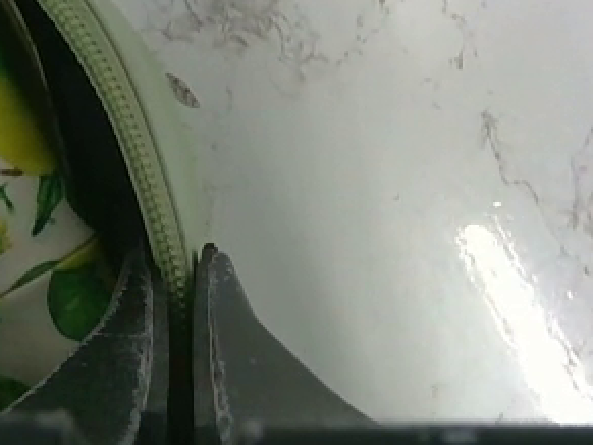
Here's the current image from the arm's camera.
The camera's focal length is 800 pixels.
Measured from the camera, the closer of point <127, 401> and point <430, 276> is point <127, 401>.
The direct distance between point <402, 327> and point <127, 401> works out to 17cm.
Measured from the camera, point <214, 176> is 24cm away.
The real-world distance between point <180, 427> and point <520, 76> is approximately 16cm.
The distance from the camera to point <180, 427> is 11cm.
